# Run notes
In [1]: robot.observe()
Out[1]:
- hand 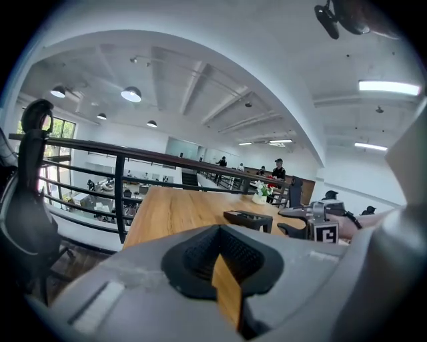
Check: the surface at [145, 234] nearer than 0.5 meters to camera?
yep
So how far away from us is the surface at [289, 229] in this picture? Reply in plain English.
Its depth is about 0.23 meters.
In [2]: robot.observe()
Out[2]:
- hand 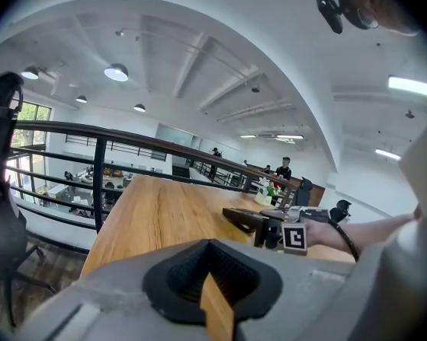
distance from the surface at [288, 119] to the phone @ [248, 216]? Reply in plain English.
The distance is about 4.76 meters.
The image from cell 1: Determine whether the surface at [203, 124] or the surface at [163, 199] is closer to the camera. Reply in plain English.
The closer one is the surface at [163, 199].
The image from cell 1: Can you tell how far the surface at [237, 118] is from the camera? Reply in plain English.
Roughly 4.35 meters from the viewpoint.
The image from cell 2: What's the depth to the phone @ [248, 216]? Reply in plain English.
It's 0.33 meters away.
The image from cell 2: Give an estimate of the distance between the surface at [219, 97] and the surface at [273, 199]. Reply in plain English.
Roughly 4.07 meters.
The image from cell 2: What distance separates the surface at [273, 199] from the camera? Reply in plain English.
2.26 meters.
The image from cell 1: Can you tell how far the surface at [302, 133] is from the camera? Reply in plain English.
Around 1.68 meters.
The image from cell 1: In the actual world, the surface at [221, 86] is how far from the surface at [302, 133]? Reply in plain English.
Looks like 2.81 meters.
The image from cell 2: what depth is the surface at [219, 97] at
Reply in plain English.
Looks like 4.17 meters.
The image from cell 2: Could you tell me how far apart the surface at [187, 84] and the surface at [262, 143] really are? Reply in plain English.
I'd say 4.23 meters.
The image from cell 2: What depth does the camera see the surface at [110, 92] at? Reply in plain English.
3.39 meters or so.
